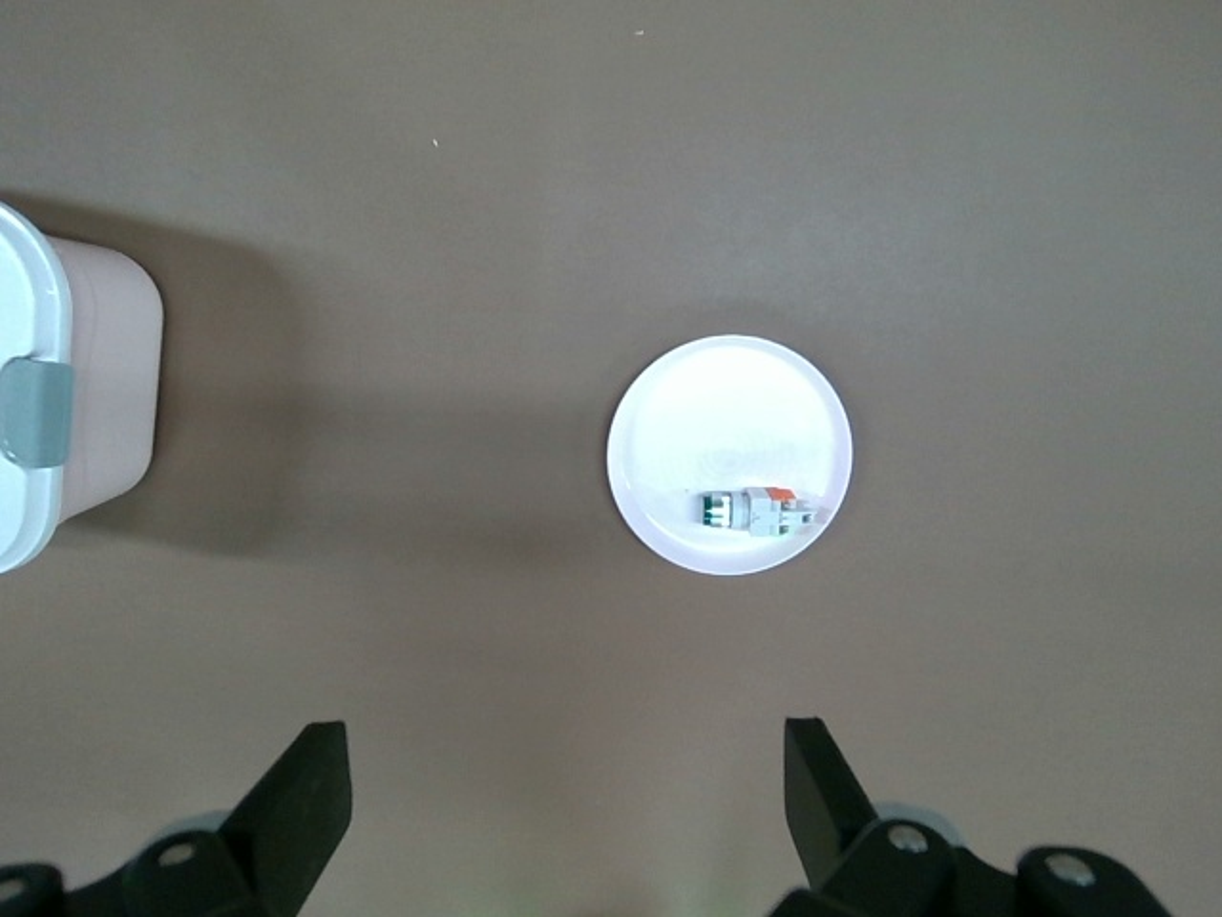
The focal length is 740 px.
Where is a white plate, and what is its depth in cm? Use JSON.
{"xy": [732, 411], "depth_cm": 57.0}
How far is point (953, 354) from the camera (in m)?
0.559
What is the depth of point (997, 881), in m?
0.102
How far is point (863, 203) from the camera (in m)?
0.541
